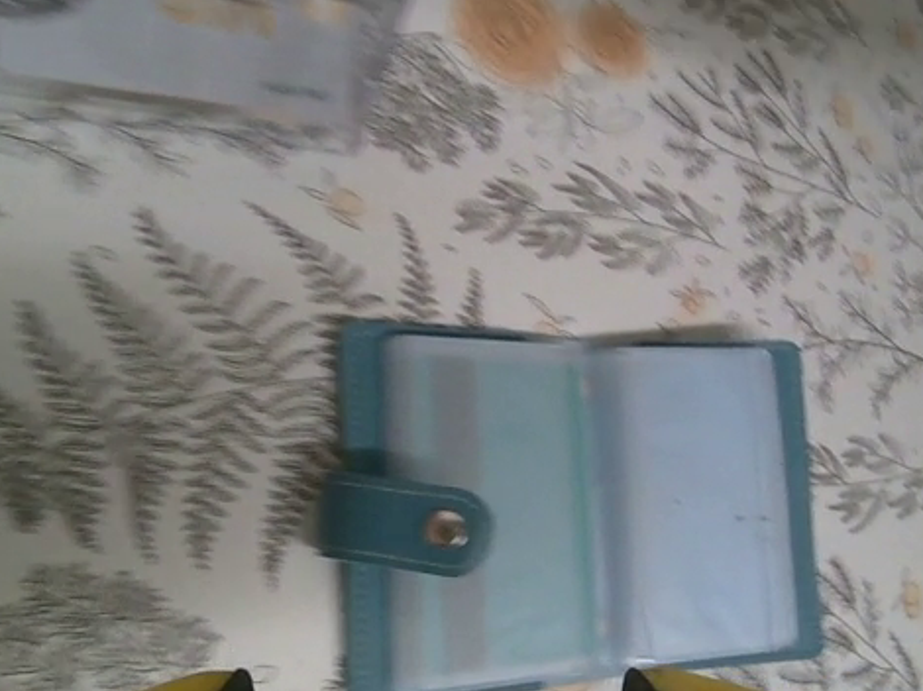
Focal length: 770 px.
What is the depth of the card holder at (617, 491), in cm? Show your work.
Real span ~ 9.8 cm
Edge pixels: (552, 339), (577, 680)
Apparent span = sqrt((577 - 552)**2 + (680 - 339)**2) = 342 px
Depth = focal length * real span / apparent span = 770 * 9.8 / 342 = 22.1 cm
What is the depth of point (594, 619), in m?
0.219
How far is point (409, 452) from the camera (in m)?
0.206
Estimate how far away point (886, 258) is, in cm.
31.8
